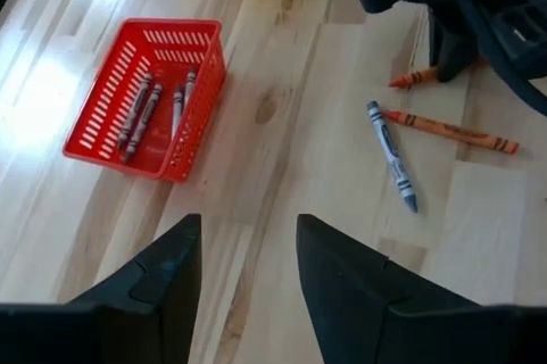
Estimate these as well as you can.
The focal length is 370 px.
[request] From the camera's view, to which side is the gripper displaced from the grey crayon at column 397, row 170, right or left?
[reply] Left.
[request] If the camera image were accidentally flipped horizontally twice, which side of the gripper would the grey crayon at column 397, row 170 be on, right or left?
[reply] Right.
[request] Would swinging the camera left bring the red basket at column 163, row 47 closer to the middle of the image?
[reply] Yes.
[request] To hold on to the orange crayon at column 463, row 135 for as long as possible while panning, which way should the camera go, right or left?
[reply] Right.
